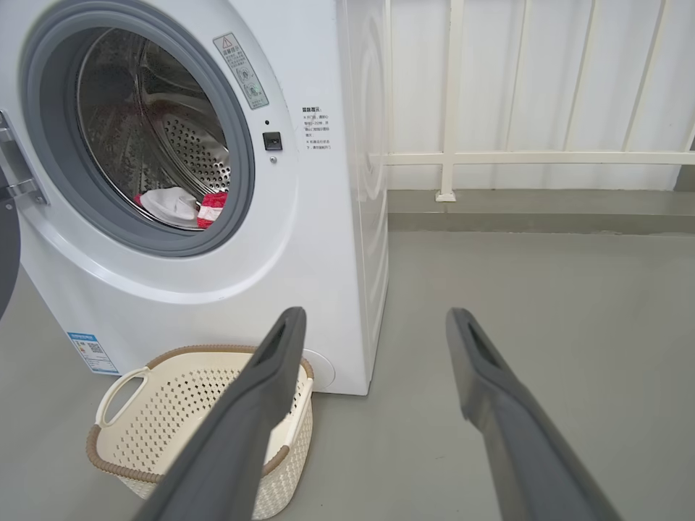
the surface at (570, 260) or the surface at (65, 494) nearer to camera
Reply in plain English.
It looks like the surface at (65, 494) is nearer.
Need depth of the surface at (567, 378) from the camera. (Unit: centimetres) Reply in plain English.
I'd estimate 64.2 cm.
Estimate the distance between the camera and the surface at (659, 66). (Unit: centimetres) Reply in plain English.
The depth is 101.4 cm.
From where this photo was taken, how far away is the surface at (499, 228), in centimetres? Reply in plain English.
120.4 cm from the camera.
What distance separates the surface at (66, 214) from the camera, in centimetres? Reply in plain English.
55.6 cm from the camera.
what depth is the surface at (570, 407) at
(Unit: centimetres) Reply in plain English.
It's roughly 58.9 cm from the lens.
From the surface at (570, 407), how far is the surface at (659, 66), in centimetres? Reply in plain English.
Roughly 111.5 cm.
